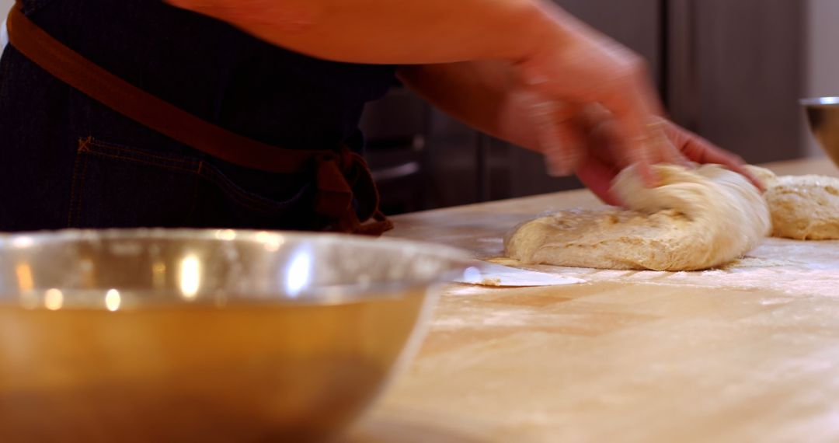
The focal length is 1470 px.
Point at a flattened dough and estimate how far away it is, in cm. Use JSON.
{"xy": [652, 225], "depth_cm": 139.4}
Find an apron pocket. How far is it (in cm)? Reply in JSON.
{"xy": [171, 193], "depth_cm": 140.4}
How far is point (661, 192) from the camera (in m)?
1.422
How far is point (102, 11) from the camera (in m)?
1.364
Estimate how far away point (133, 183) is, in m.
1.395
